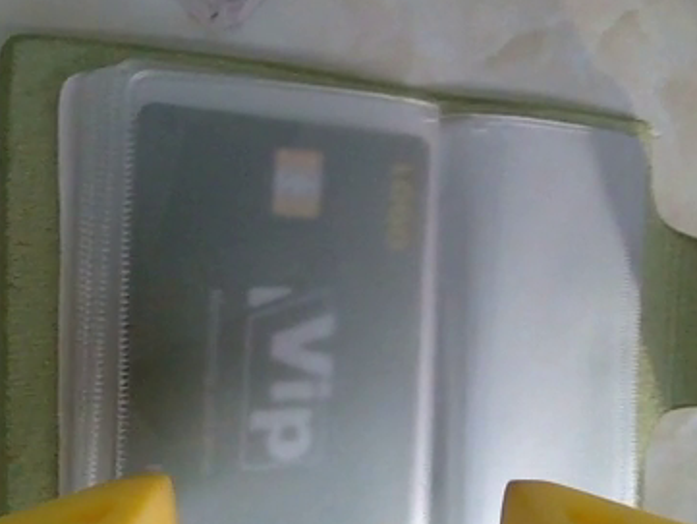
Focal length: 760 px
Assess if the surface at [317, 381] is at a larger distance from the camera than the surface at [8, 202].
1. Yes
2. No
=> 1
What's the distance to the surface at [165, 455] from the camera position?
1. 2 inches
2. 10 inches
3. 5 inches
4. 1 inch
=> 3
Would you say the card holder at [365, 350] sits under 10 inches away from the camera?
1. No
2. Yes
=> 2
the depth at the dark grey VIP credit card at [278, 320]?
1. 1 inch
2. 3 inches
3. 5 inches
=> 3
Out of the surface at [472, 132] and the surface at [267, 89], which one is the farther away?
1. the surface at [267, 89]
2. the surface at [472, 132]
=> 2
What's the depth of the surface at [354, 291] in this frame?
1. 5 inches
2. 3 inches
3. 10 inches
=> 1
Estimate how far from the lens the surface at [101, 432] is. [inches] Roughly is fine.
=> 5 inches
